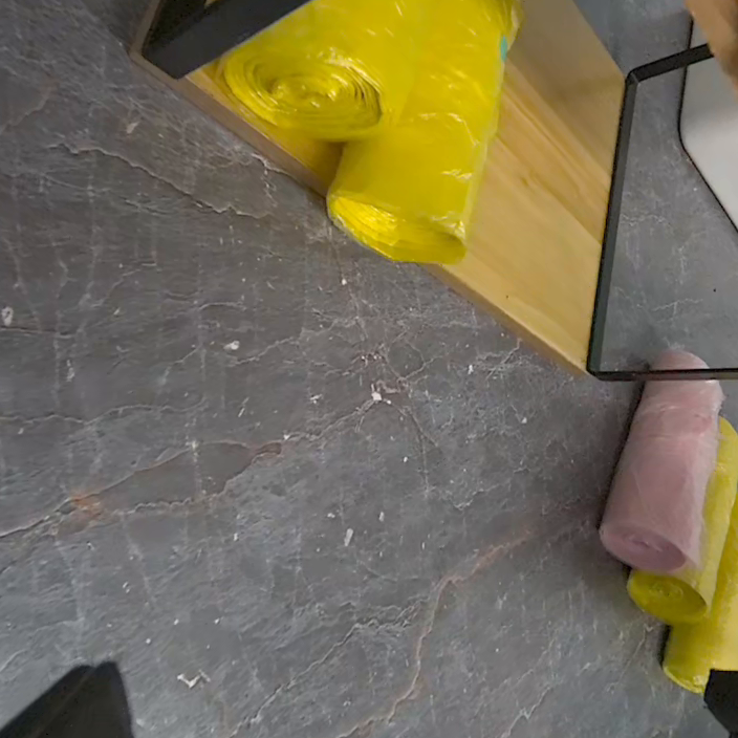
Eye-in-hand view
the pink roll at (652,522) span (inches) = 4.4
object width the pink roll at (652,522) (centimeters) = 5.4
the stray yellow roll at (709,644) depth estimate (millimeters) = 456
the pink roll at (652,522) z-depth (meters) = 0.404
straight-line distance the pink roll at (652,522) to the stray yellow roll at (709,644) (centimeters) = 11.5
